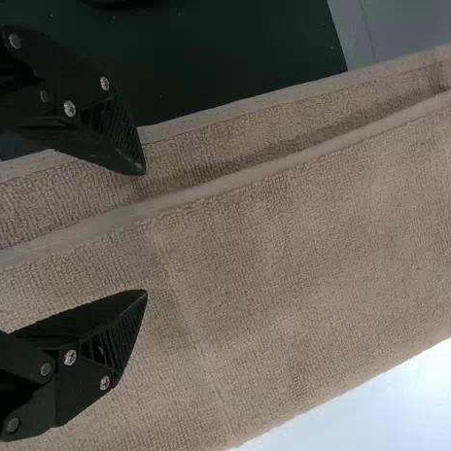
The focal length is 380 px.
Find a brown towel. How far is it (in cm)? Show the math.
Pixel: (315, 230)
Endpoints: (239, 103), (318, 402)
Span in pixels = √((318 - 239)² + (402 - 103)²) = 309 px
Physical span ≈ 18.3 cm
Distance = focal length · physical span / span in pixels = 380 · 18.3 / 309 = 22.5 cm
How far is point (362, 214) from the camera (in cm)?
22.8
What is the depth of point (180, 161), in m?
0.197
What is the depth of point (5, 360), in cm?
10.0
